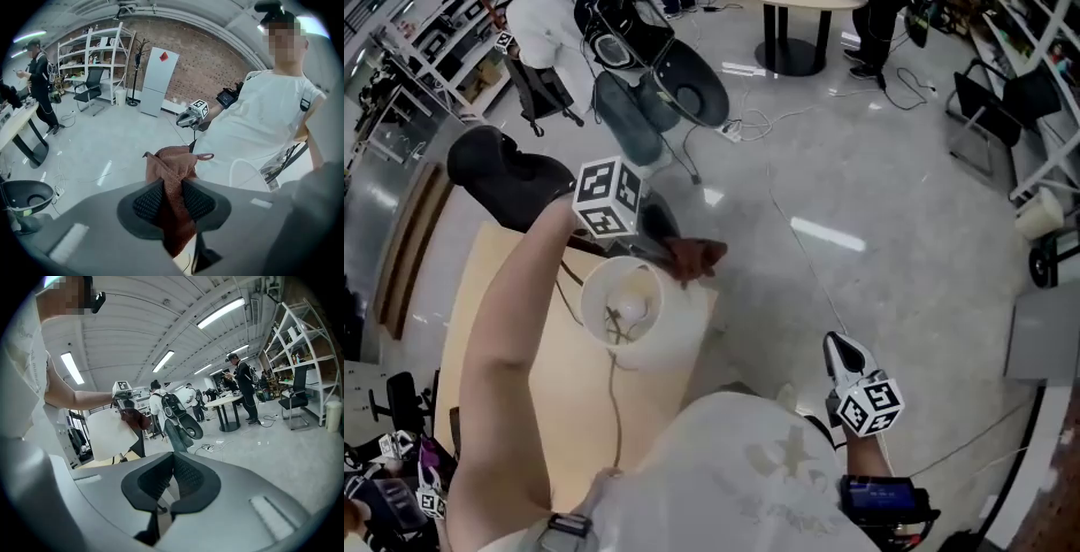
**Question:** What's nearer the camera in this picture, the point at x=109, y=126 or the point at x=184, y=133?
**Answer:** the point at x=109, y=126

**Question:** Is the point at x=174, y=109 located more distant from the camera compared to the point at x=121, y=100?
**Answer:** yep

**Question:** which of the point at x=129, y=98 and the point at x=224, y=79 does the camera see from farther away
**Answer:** the point at x=129, y=98

